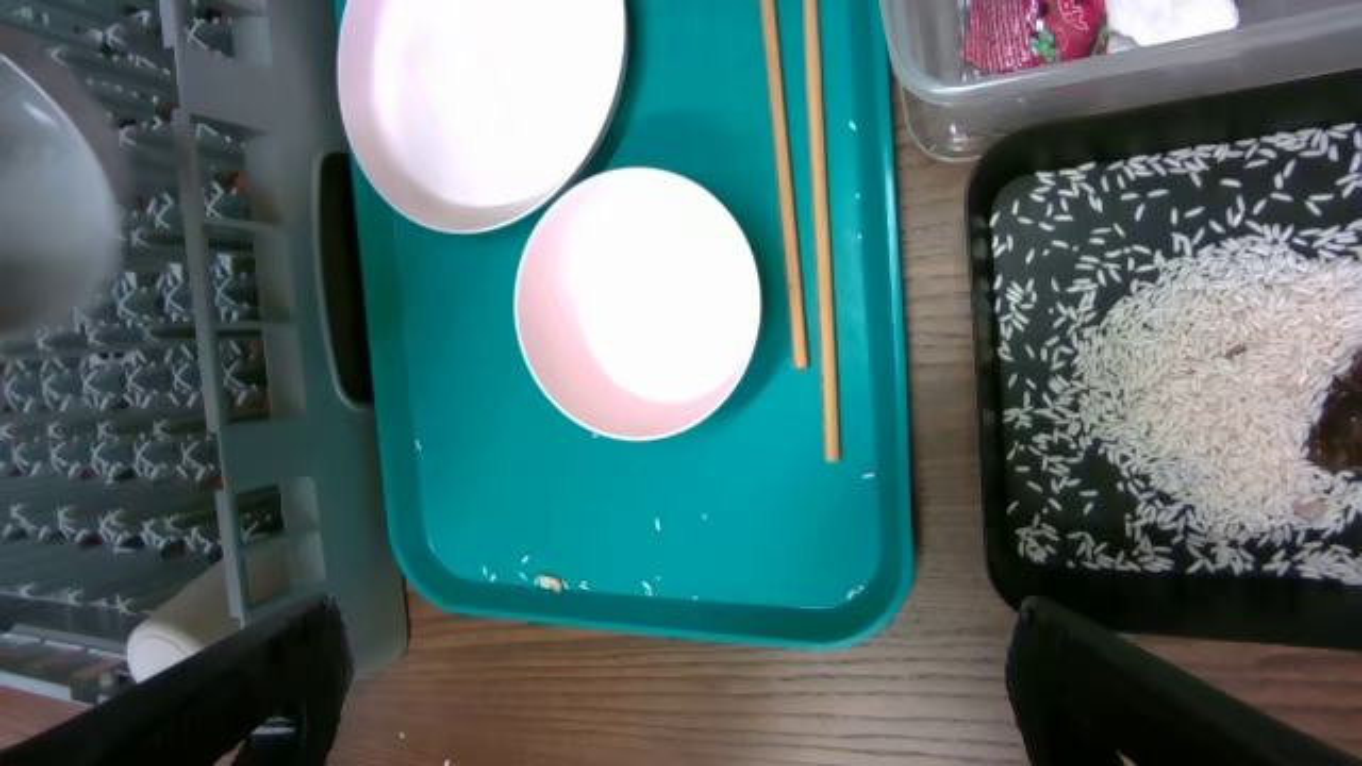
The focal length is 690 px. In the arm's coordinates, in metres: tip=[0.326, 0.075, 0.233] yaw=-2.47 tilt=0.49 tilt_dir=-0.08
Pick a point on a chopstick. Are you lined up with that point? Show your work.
Chopstick: pixel (792, 222)
Spot straight below the gripper: (868, 410)
Offset right in the image ≈ -0.037 m
Offset up in the image ≈ 0.085 m
Image right, in the arm's axes = (cos(yaw), sin(yaw)) = (cos(-2.47), sin(-2.47)) = (-0.783, -0.622)
Image up, in the arm's axes = (-sin(yaw), cos(yaw)) = (0.622, -0.783)
Move = offset right · image right + offset up · image up = -0.037 · (-0.783, -0.622) + 0.085 · (0.622, -0.783) = (0.082, -0.044) m
Target = tip + move = (0.326, 0.075) + (0.082, -0.044) = (0.408, 0.031) m
Distance to move = √(0.082² + (-0.044)²) = 0.093 m
Lined up (within 0.02 m)? 0.093 ≥ 0.02, so no
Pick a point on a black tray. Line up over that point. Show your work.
Black tray: pixel (1273, 609)
Spot straight below the gripper: (868, 410)
Offset right in the image ≈ 0.153 m
Offset up in the image ≈ -0.065 m
Image right, in the arm's axes = (cos(yaw), sin(yaw)) = (cos(-2.47), sin(-2.47)) = (-0.783, -0.622)
Image up, in the arm's axes = (-sin(yaw), cos(yaw)) = (0.622, -0.783)
Move = offset right · image right + offset up · image up = 0.153 · (-0.783, -0.622) + (-0.065) · (0.622, -0.783) = (-0.160, -0.044) m
Target = tip + move = (0.326, 0.075) + (-0.160, -0.044) = (0.166, 0.031) m
Distance to move = √((-0.160)² + (-0.044)²) = 0.166 m
Lined up already (within 0.02 m)? 0.166 ≥ 0.02, so no
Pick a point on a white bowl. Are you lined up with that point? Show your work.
White bowl: pixel (479, 81)
Spot straight below the gripper: (868, 410)
Offset right in the image ≈ -0.212 m
Offset up in the image ≈ 0.169 m
Image right, in the arm's axes = (cos(yaw), sin(yaw)) = (cos(-2.47), sin(-2.47)) = (-0.783, -0.622)
Image up, in the arm's axes = (-sin(yaw), cos(yaw)) = (0.622, -0.783)
Move = offset right · image right + offset up · image up = -0.212 · (-0.783, -0.622) + 0.169 · (0.622, -0.783) = (0.271, 0.000) m
Target = tip + move = (0.326, 0.075) + (0.271, 0.000) = (0.597, 0.075) m
Distance to move = √(0.271² + 0.000²) = 0.271 m
Lined up (within 0.02 m)? 0.271 ≥ 0.02, so no
